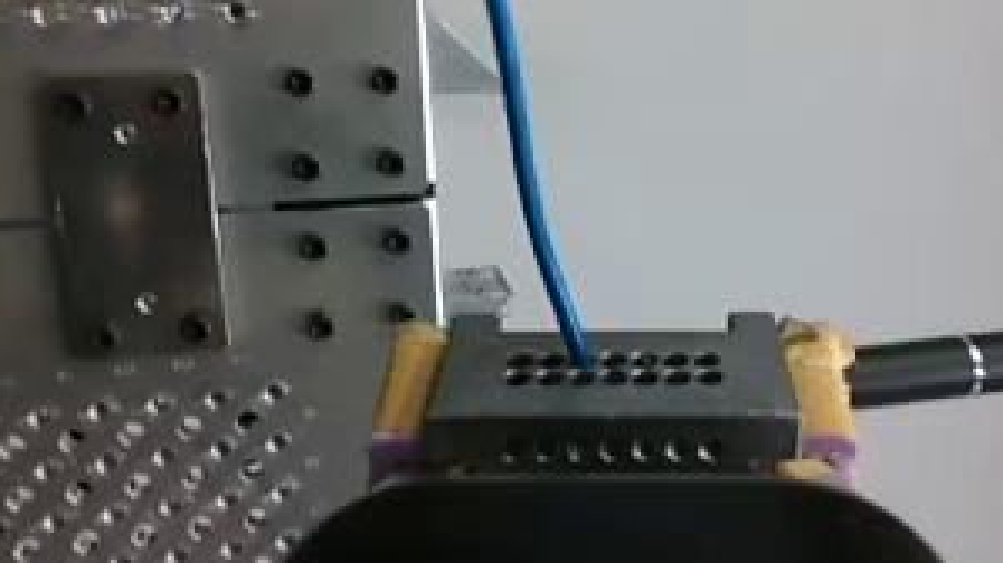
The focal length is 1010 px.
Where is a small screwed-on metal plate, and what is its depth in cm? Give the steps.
Position in the image: (122, 125)
Opposite edges: (116, 80), (150, 349)
Size in the image = √((150 - 116)² + (349 - 80)²) = 271 px
Real size ≈ 9.5 cm
Distance = focal length × real size / size in the image = 1010 × 9.5 / 271 = 35.4 cm
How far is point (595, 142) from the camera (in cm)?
105.4
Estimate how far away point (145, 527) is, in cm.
38.0
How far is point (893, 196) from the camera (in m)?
1.161
